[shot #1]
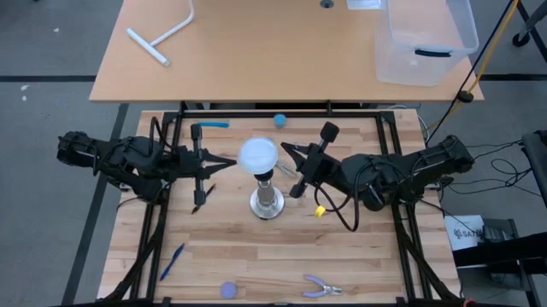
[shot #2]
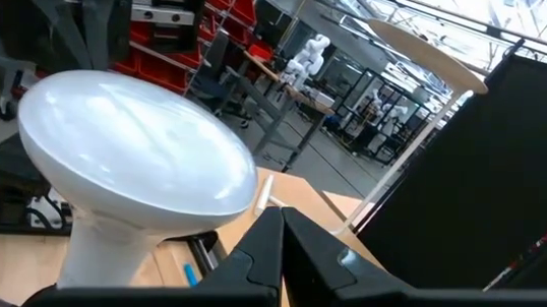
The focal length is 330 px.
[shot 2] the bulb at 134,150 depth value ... 103 mm
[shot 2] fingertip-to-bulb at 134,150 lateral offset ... Left by 47 mm
